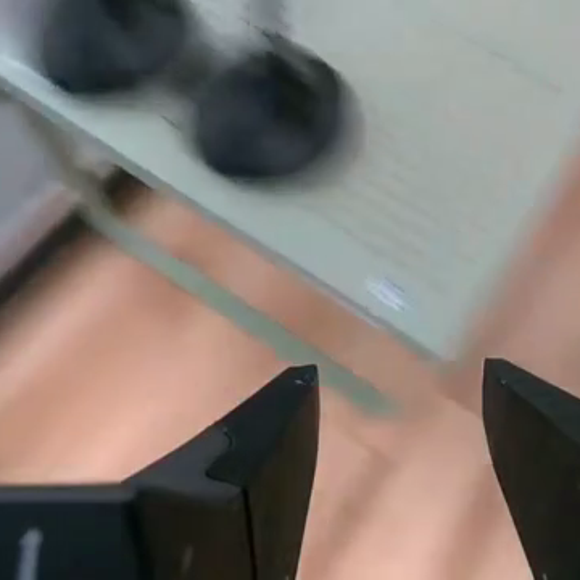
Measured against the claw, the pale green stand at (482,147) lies right.
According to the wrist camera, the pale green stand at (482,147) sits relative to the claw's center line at 39 mm up.
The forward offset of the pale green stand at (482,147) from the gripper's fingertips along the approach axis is 126 mm.
